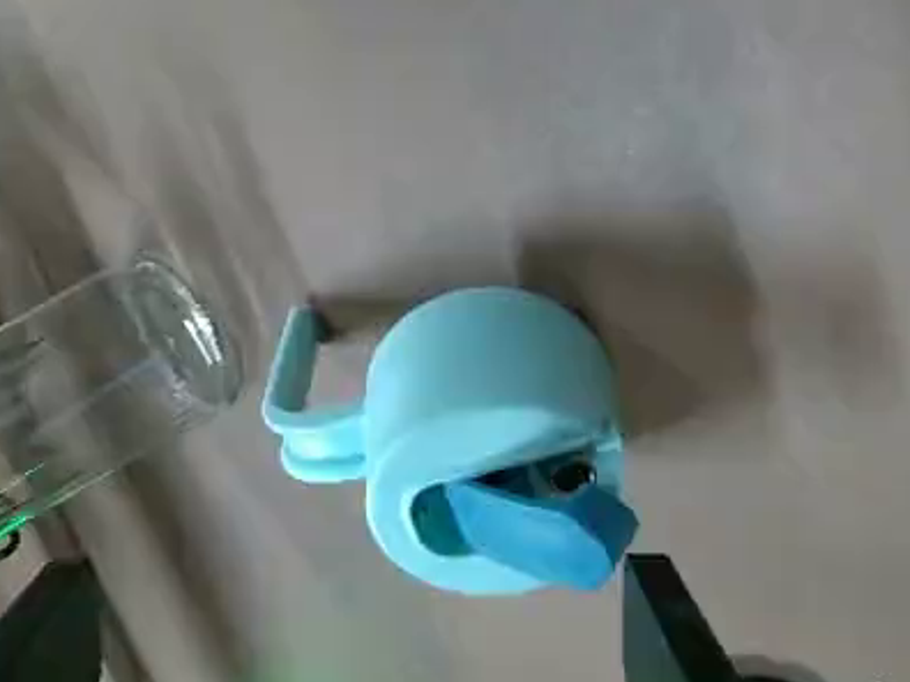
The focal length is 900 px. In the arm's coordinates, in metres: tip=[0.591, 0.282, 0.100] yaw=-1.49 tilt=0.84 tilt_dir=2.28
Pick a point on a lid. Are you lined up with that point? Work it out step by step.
Lid: at (487, 441)
Where the gripper would land if lowered straight down: (546, 407)
Offset right in the picture: about -0.007 m
Offset up in the picture: about -0.007 m
Picture right, in the arm's axes = (cos(yaw), sin(yaw)) = (cos(-1.49), sin(-1.49)) = (0.081, -0.997)
Picture up, in the arm's axes = (-sin(yaw), cos(yaw)) = (0.997, 0.081)
Move = offset right * picture right + offset up * picture up = -0.007 * (0.081, -0.997) + (-0.007) * (0.997, 0.081) = (-0.008, 0.006) m
New position = tip + move = (0.591, 0.282) + (-0.008, 0.006) = (0.583, 0.288) m
Length of the move = sqrt((-0.008)^2 + 0.006^2) = 0.010 m
Lined up (within 0.02 m)? 0.010 < 0.02, so yes
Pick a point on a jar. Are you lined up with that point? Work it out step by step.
Jar: at (21, 411)
Where the gripper would land if lowered straight down: (546, 407)
Offset right in the picture: about -0.198 m
Offset up in the picture: about -0.094 m
Picture right, in the arm's axes = (cos(yaw), sin(yaw)) = (cos(-1.49), sin(-1.49)) = (0.081, -0.997)
Picture up, in the arm's axes = (-sin(yaw), cos(yaw)) = (0.997, 0.081)
Move = offset right * picture right + offset up * picture up = -0.198 * (0.081, -0.997) + (-0.094) * (0.997, 0.081) = (-0.110, 0.190) m
New position = tip + move = (0.591, 0.282) + (-0.110, 0.190) = (0.481, 0.472) m
Length of the move = sqrt((-0.110)^2 + 0.190^2) = 0.220 m
Lined up (within 0.02 m)? 0.220 >= 0.02, so no
